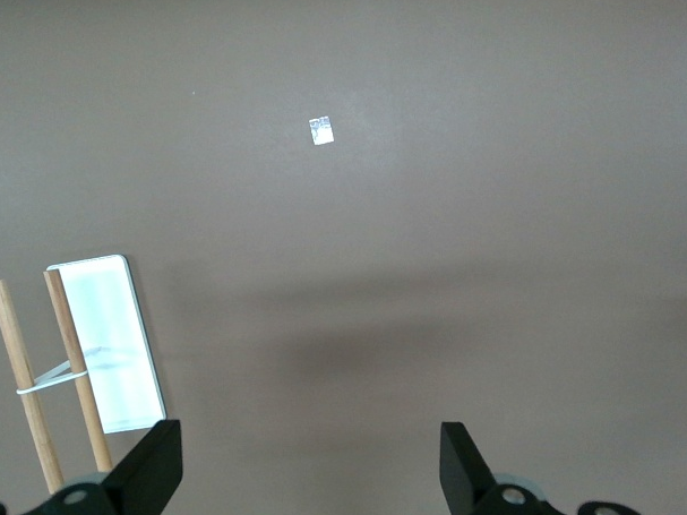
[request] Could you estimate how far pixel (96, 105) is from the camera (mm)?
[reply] Close to 537 millimeters.
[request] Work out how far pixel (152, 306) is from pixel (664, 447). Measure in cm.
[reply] It's about 70.9 centimeters.
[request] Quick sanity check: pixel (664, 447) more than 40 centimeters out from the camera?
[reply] yes
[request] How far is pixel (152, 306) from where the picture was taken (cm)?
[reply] 57.6 centimeters from the camera.
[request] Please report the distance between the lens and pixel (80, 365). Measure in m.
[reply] Roughly 0.480 meters from the viewpoint.
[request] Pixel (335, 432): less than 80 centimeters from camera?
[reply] yes
